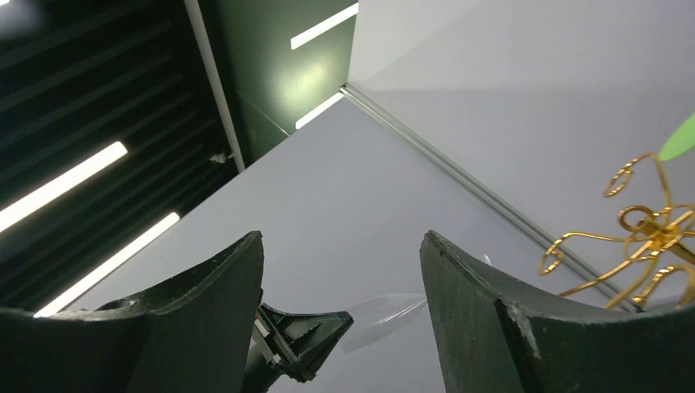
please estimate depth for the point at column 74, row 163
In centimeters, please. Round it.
181 centimeters.
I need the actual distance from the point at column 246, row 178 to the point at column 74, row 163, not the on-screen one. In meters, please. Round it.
1.46 meters.
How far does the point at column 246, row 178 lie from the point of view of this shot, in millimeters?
916 millimeters.
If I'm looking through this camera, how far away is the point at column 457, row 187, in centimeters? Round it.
96 centimeters.
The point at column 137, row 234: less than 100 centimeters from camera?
No.
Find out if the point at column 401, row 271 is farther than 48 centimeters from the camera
Yes.
